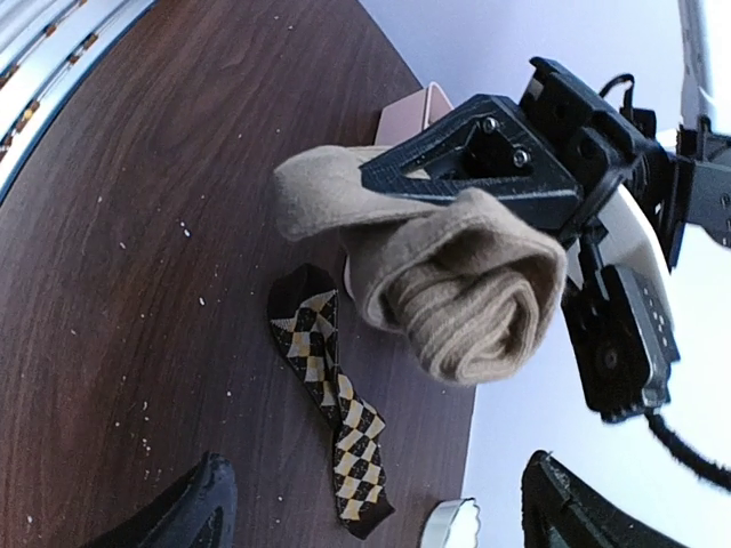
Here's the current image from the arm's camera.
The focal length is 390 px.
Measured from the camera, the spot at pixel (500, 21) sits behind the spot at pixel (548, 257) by 18.8 inches.
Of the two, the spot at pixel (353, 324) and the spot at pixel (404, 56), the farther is the spot at pixel (404, 56).
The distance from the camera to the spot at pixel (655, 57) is 19.6 inches.
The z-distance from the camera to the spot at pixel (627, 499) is 17.7 inches.
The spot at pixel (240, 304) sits 11.4 inches from the camera.
